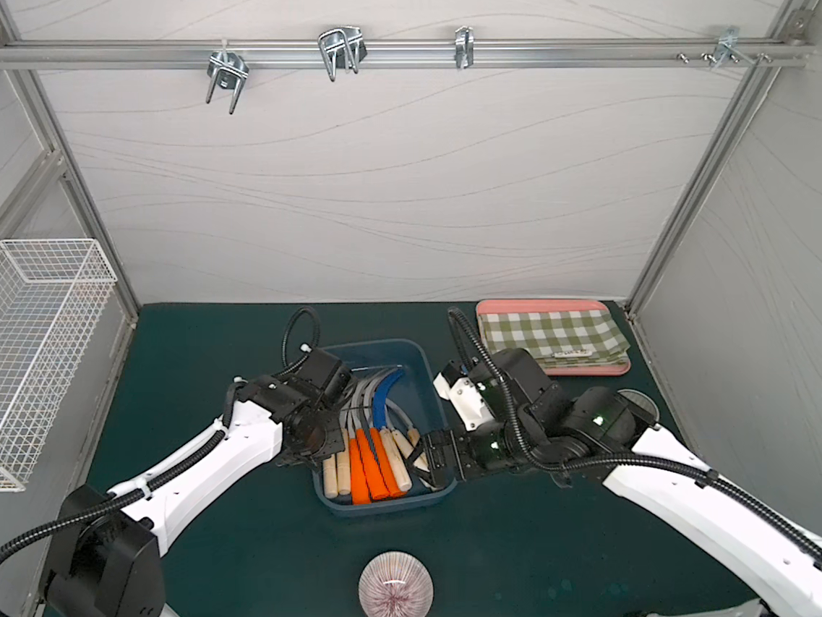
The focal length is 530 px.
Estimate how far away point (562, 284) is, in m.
1.23
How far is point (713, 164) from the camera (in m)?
0.97
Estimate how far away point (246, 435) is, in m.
0.55
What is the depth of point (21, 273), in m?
0.81
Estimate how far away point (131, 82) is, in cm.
87.3
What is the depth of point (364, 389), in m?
1.07
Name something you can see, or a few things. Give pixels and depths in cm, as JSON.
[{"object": "metal bracket hook", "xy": [727, 43], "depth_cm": 78.0}, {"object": "metal clamp hook", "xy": [226, 68], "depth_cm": 81.1}, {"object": "small metal ring hook", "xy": [465, 53], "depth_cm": 79.2}, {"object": "aluminium crossbar", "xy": [756, 50], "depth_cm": 81.2}, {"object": "pink tray", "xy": [486, 308], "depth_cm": 124.8}, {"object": "purple striped bowl", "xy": [395, 590], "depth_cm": 82.4}]
